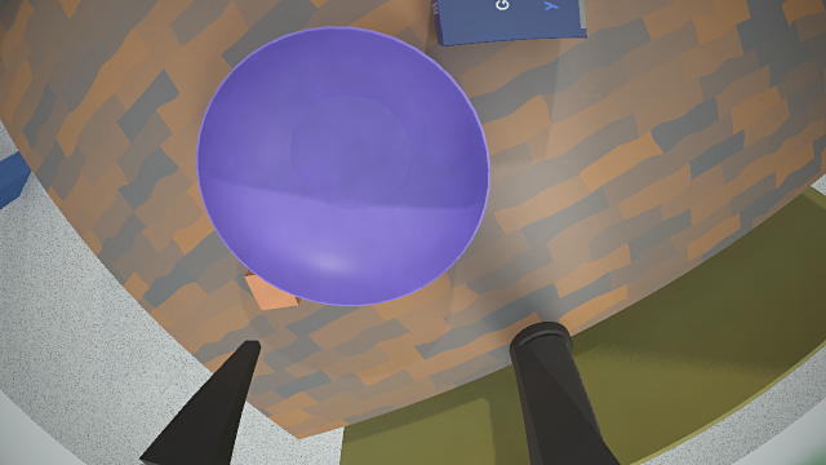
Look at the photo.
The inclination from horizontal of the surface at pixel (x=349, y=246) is 36°.
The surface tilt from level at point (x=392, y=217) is 29°.
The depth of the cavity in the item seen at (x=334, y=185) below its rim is 8 cm.
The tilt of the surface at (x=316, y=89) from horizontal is 28°.
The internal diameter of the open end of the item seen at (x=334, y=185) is 25 cm.
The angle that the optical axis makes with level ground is 61°.
